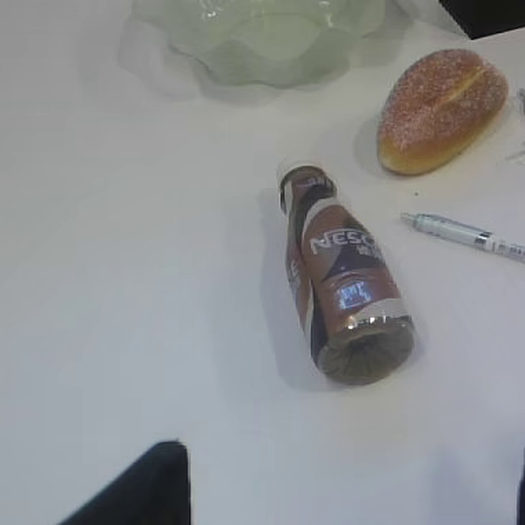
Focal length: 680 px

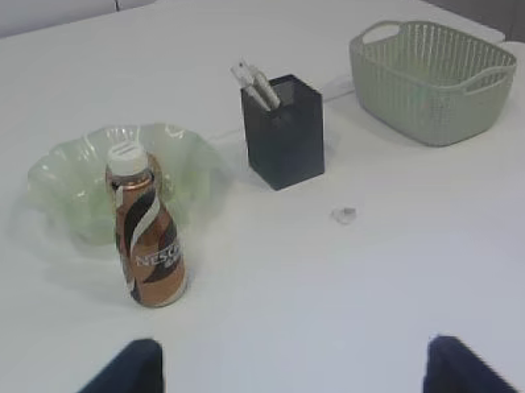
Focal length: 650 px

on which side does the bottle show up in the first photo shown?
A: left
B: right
B
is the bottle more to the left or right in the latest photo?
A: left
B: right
A
